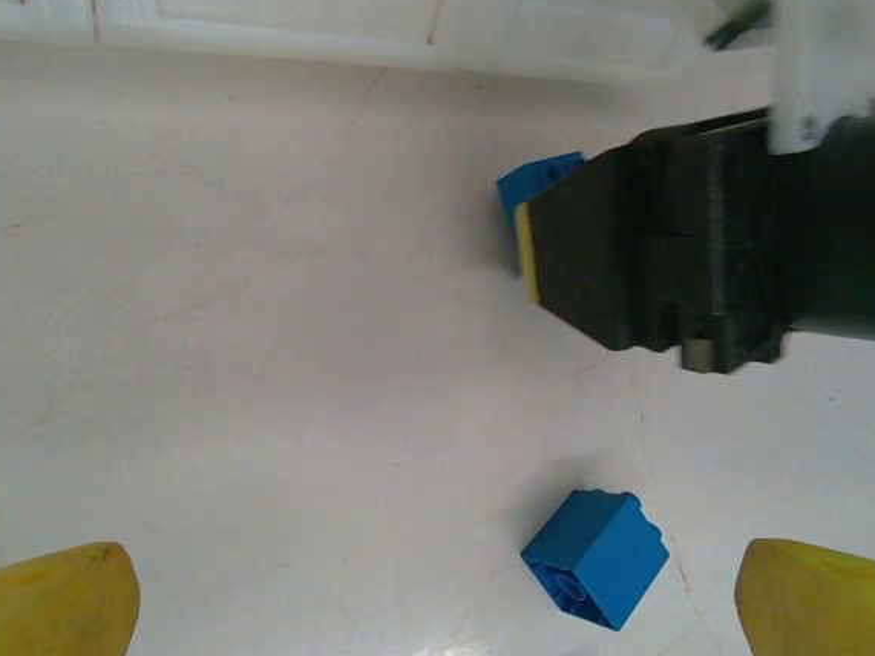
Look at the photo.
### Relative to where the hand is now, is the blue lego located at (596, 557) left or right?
Right

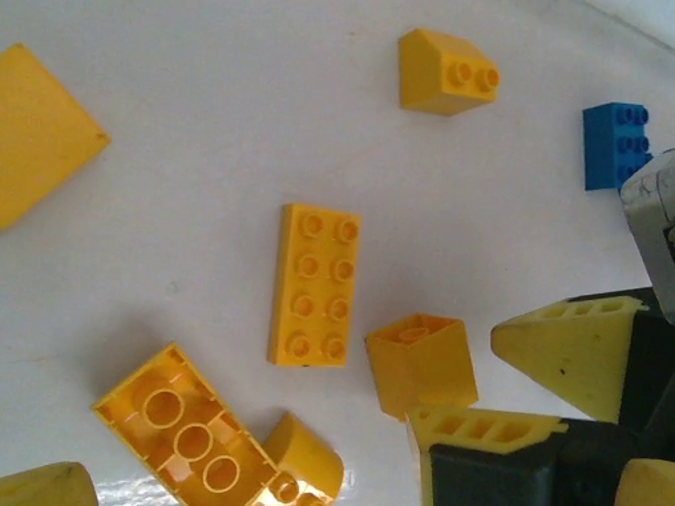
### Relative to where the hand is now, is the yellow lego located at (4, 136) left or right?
Left

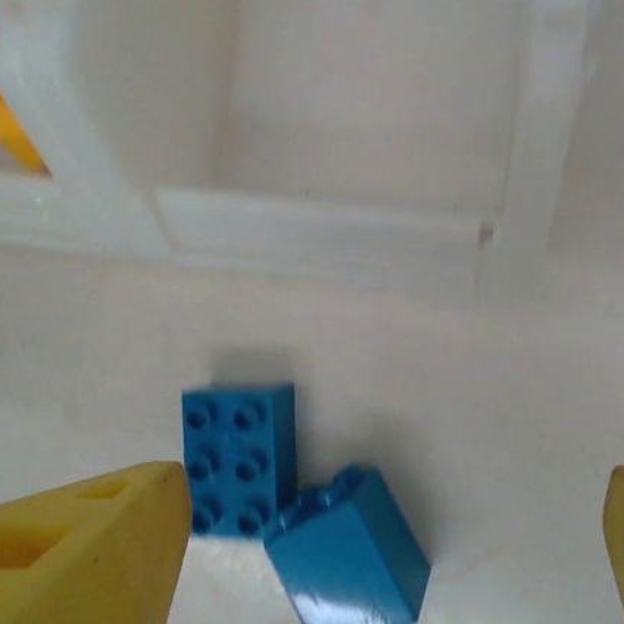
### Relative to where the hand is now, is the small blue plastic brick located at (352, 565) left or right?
Left

